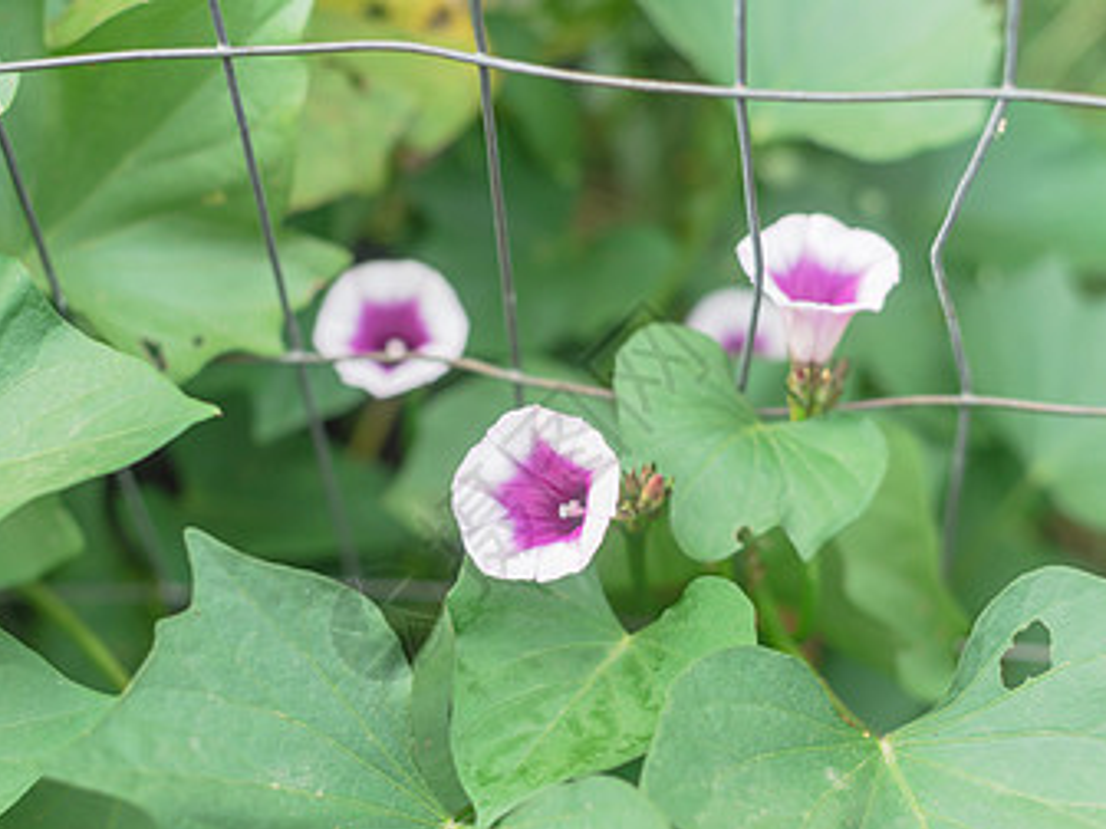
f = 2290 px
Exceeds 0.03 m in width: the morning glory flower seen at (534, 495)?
Yes.
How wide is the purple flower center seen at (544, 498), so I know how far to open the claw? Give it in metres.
0.023
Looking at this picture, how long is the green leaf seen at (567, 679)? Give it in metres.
0.086
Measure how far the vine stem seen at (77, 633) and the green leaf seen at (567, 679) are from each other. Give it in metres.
0.207
